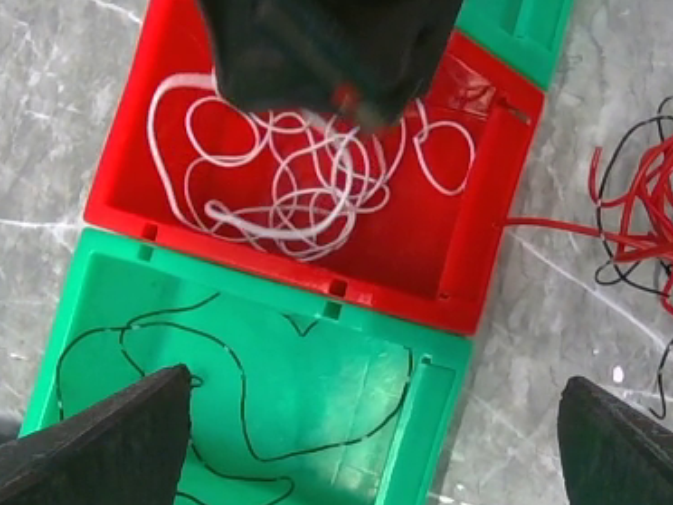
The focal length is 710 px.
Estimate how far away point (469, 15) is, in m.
0.294
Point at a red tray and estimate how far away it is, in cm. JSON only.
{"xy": [417, 259], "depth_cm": 36.3}
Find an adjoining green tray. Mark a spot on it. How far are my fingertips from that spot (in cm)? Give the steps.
Where the fingertips would meet: at (372, 389), depth ≈ 14.9 cm
Adjoining green tray: at (297, 371), depth ≈ 37.3 cm
Ahead = object depth - fingertip depth = 37.3 - 14.9 = 22.4 cm
Right of the fingertips ≈ -4.8 cm
Down from the fingertips ≈ 1.7 cm
Straight-line distance = √(ahead² + right² + down²) = √(22.4² + (-4.8)² + 1.7²) = 23.0 cm
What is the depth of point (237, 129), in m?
0.370
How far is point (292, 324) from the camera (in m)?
0.371
